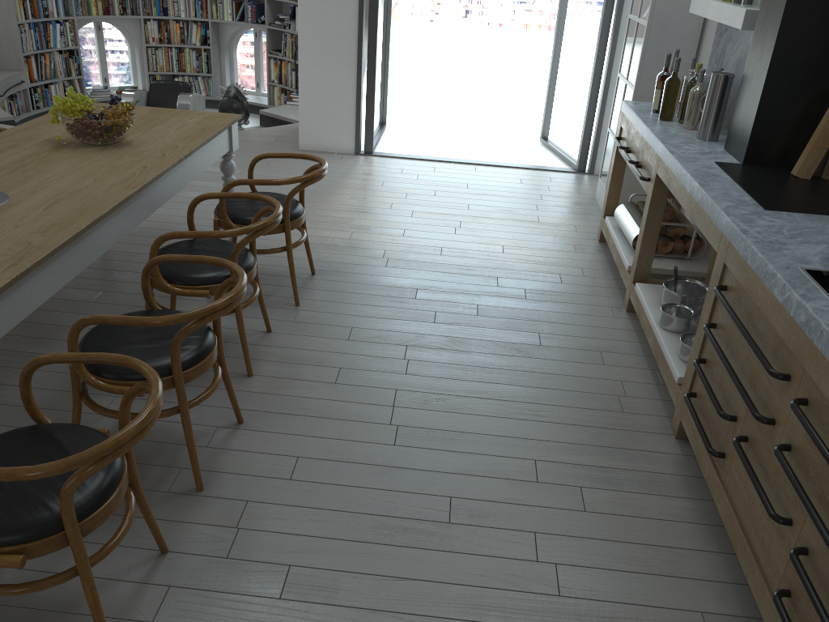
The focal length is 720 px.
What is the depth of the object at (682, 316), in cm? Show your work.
Edge pixels: (660, 317), (698, 317)
Real size ≈ 18.5 cm
Apparent size = 698 - 660 = 38 px
Depth = focal length × real size / apparent size = 720 × 18.5 / 38 = 350.5 cm
